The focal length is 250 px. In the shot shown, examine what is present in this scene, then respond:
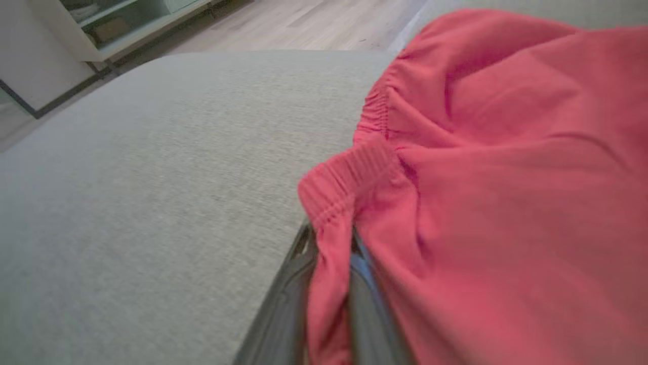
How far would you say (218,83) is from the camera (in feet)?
0.801

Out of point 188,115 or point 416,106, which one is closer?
point 416,106

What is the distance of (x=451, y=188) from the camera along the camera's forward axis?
9.3 centimetres

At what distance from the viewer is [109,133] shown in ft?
0.744

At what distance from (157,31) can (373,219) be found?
6.953 feet

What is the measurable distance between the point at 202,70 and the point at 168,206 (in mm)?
217

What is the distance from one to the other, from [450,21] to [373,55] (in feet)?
0.365

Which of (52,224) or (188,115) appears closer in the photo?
(52,224)

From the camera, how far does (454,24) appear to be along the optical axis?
124mm

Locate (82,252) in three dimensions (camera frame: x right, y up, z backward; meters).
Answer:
(-0.140, -0.029, -0.139)

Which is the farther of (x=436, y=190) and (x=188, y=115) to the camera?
(x=188, y=115)

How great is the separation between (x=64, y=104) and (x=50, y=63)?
0.234 m

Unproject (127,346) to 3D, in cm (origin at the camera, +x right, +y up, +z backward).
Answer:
(-8.2, -6.0, -10.0)

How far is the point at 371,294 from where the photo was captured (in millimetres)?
67

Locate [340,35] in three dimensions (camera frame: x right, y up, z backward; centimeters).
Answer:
(8.0, 84.7, -124.8)

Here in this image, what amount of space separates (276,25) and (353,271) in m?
1.883

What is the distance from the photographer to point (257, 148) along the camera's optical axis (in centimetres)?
15.7

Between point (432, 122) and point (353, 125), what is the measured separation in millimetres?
53

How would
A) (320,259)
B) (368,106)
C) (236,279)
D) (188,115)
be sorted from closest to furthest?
(320,259) < (236,279) < (368,106) < (188,115)

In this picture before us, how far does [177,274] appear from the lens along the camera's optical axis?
0.114m

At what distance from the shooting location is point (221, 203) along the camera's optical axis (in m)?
0.135

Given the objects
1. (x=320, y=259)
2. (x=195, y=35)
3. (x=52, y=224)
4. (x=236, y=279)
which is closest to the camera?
(x=320, y=259)

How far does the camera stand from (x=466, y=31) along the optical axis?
0.117 meters
